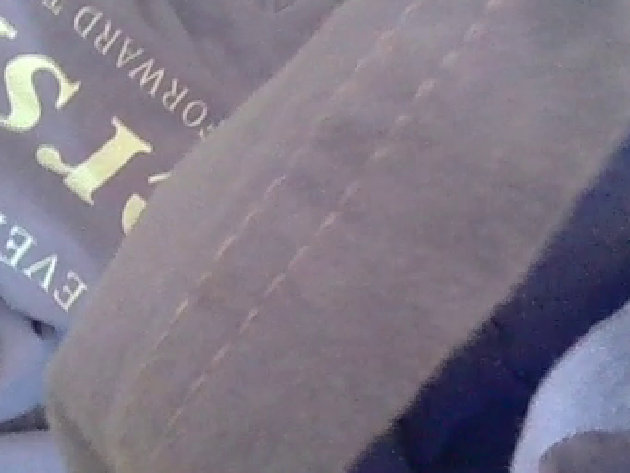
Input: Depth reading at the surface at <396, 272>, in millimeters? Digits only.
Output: 65
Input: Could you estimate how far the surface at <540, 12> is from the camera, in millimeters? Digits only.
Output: 68
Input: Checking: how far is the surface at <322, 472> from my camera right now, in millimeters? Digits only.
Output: 62
